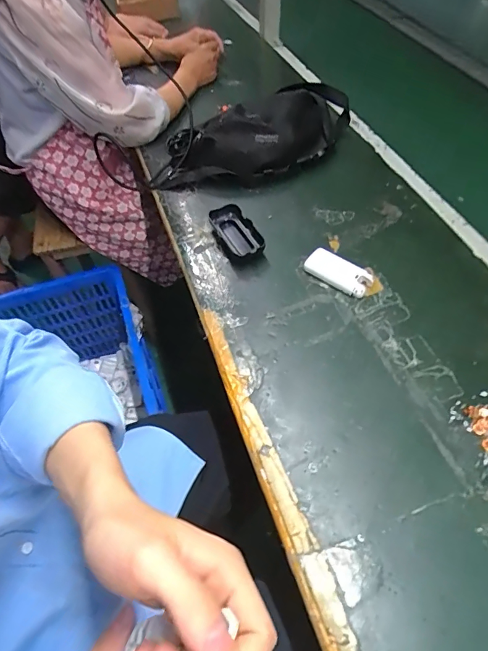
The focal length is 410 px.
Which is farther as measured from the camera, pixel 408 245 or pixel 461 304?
pixel 408 245

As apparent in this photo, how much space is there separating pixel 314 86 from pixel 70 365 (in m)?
0.63

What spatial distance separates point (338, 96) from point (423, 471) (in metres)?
0.62

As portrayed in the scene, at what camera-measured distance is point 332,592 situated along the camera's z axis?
1.236 feet

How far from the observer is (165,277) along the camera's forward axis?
108.9cm

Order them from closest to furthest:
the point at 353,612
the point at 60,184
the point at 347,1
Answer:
the point at 353,612 → the point at 60,184 → the point at 347,1

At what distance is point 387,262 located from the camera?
61.0 centimetres

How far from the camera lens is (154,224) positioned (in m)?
0.92

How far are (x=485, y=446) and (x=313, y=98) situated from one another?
623mm

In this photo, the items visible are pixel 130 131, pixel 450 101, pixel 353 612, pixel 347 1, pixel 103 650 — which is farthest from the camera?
pixel 347 1

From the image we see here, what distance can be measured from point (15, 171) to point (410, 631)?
93.1 centimetres

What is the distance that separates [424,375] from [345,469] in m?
0.15

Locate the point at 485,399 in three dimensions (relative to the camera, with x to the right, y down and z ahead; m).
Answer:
(0.276, 0.085, 0.472)

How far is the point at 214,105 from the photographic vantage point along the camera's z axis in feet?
2.84

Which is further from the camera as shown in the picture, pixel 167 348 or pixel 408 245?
pixel 167 348

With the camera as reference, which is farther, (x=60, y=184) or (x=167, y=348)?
(x=167, y=348)

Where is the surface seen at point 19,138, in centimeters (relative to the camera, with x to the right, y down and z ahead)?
(-42.4, -35.4, 77.8)

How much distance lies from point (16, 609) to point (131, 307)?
2.235ft

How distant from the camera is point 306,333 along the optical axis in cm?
54.0

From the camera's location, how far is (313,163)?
2.324 feet

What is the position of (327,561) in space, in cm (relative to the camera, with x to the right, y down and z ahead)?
(7.9, 22.3, 39.0)

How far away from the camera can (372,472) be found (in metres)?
0.43

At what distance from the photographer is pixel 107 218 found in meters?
0.87
